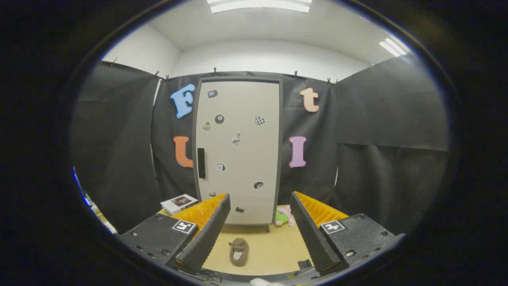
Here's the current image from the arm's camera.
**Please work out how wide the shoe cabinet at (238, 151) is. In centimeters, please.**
approx. 39.5 centimeters

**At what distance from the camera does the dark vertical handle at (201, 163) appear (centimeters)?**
approx. 52.5 centimeters

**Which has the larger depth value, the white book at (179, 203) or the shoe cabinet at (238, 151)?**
the white book

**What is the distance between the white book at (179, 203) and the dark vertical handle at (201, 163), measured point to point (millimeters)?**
approx. 544 millimeters

